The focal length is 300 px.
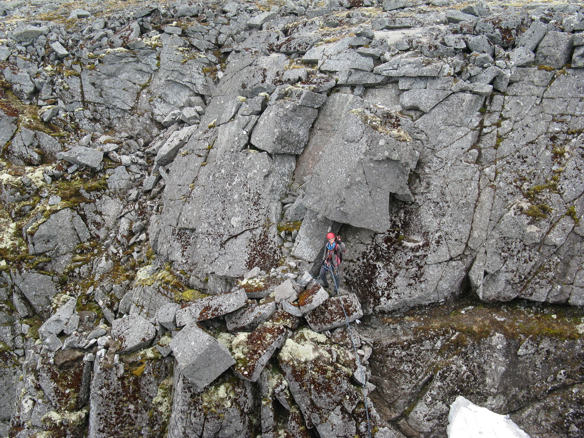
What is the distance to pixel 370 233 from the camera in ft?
35.9

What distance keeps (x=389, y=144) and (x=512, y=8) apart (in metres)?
11.2

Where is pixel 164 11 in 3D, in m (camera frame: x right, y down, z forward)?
(-8.74, -14.26, 20.69)

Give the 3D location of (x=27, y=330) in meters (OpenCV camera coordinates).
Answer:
(-12.05, 5.09, 13.73)

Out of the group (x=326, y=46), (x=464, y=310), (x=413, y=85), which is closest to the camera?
(x=464, y=310)

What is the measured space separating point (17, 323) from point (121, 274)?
199 inches

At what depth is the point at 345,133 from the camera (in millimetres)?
11195

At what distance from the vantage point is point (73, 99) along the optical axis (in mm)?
18047

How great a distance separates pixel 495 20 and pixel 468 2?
16.8 ft

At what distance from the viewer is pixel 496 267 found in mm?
9727

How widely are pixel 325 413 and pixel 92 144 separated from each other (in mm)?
17739

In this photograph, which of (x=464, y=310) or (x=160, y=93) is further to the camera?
(x=160, y=93)

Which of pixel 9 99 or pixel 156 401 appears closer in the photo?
pixel 156 401

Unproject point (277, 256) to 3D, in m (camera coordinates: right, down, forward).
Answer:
(-0.55, 1.43, 11.55)

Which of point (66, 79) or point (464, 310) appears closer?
point (464, 310)

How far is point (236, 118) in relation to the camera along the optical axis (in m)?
14.3

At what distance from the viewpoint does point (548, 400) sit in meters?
8.73

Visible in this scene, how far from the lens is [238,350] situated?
8.71 m

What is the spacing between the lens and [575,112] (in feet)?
32.9

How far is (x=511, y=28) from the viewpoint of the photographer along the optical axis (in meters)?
12.4

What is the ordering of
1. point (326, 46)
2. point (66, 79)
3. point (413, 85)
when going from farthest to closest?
point (66, 79) > point (326, 46) > point (413, 85)

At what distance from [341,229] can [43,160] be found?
53.8 ft

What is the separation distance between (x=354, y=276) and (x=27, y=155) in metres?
17.7
